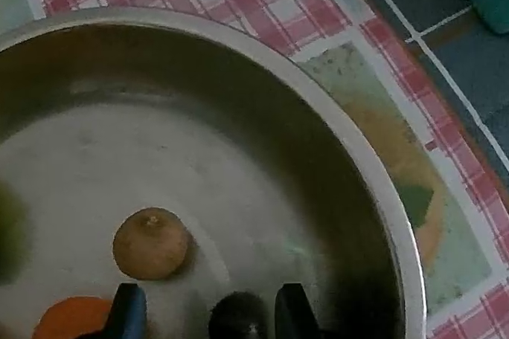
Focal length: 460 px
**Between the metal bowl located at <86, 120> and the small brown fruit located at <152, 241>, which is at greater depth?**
metal bowl

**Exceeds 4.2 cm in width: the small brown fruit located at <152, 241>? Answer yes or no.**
no

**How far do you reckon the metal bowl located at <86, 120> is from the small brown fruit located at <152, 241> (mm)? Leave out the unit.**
68

